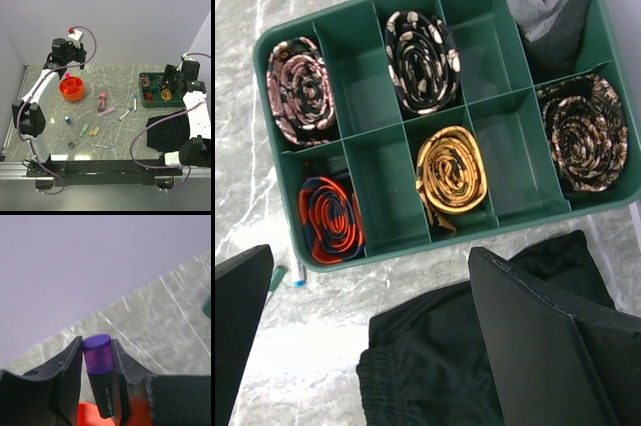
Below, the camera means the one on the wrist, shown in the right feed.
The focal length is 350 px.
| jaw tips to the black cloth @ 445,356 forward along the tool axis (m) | 0.029 |
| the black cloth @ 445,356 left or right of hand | right |
